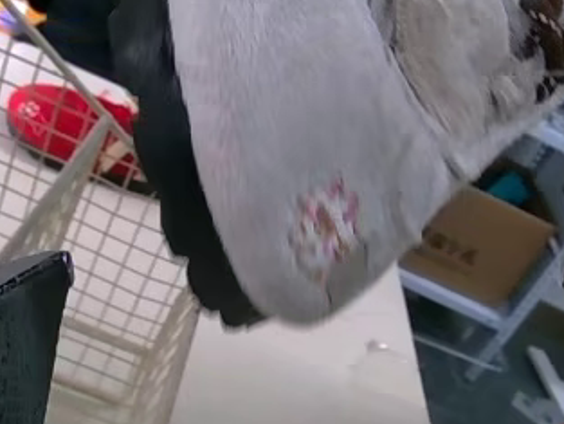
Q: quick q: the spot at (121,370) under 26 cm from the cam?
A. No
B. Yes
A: A. No
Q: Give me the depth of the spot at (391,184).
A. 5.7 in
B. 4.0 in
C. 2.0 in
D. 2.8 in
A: A. 5.7 in
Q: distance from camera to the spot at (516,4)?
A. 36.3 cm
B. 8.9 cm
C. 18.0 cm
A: C. 18.0 cm
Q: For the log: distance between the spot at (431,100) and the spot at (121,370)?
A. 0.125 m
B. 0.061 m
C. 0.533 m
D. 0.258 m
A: D. 0.258 m
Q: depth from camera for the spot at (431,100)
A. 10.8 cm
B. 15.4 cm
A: B. 15.4 cm
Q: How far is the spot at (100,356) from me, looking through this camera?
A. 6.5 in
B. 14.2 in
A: B. 14.2 in
